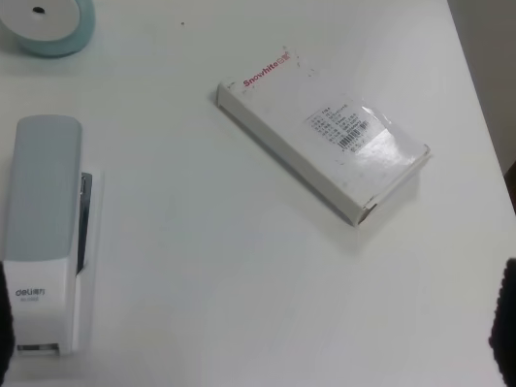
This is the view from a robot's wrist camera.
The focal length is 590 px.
Q: The gripper should point straight at the sharpener at column 42, row 3. How far must it move in each in-plane direction?
A: 5.6in to the left; 0.3in up
Q: The stapler at column 46, row 223 closer than 5.2in to the fingertips?
A: No
Q: 8in forward along the gripper axis — would that still leave it short of the sharpener at column 42, row 3?
A: Yes
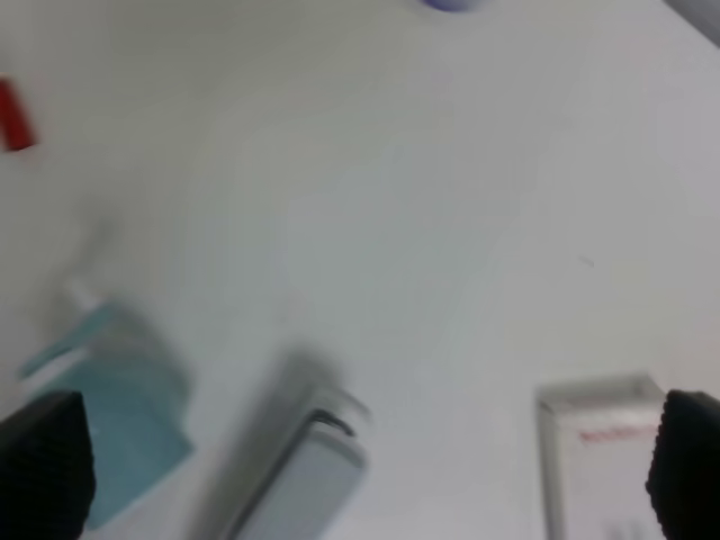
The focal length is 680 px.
Q: The gripper should point straight at the stapler at column 305, row 485. How far must it move in each in-plane direction?
A: 1.0in to the left; 6.2in down
Q: 5in forward along the gripper axis — would that still leave it short of the stapler at column 305, row 485?
A: Yes
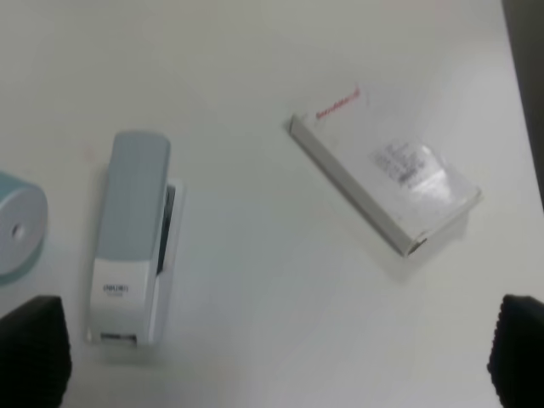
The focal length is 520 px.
Q: 4in forward along the gripper axis — would that still leave it short of the stapler at column 132, row 235?
A: Yes
